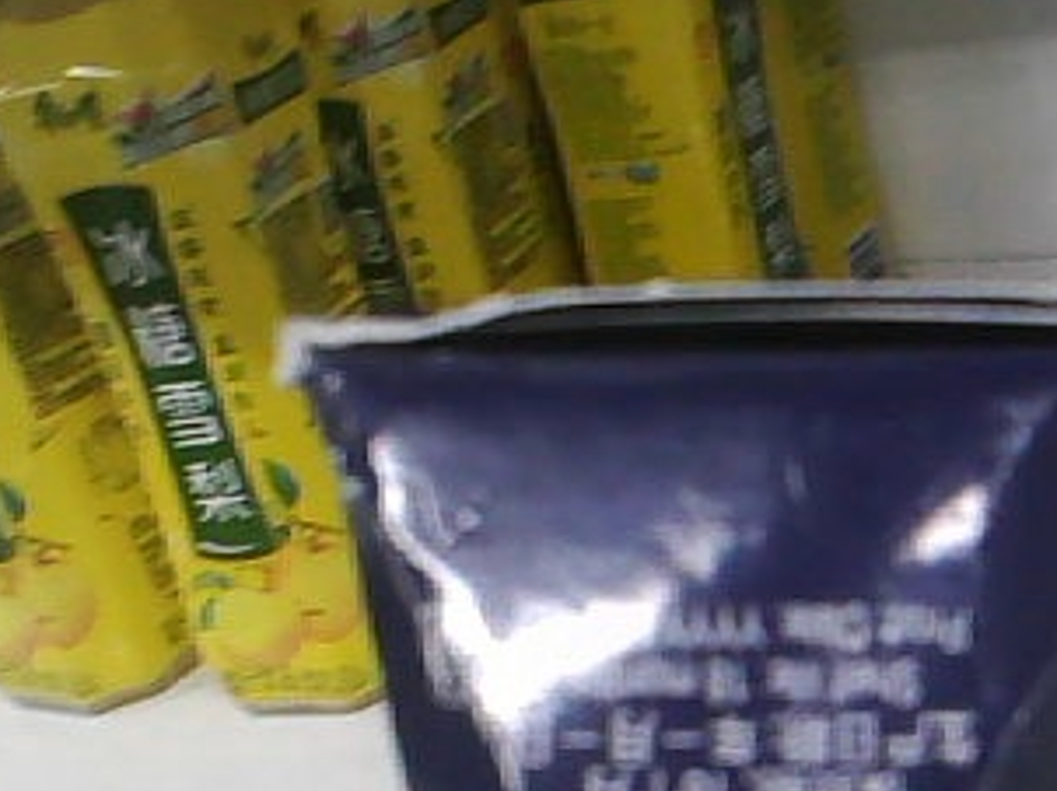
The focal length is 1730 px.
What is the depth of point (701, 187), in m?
0.457
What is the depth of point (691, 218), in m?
0.461
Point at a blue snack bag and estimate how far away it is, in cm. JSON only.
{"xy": [750, 572], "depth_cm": 7.1}
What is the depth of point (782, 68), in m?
0.490
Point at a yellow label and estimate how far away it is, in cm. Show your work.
Pixel: (152, 113)
Opposite edges: (116, 377), (350, 284)
Size in the image = sqrt((350 - 116)^2 + (377 - 284)^2) = 252 px
Real size ≈ 5.7 cm
Distance from the camera = focal length * real size / size in the image = 1730 * 5.7 / 252 = 39.1 cm
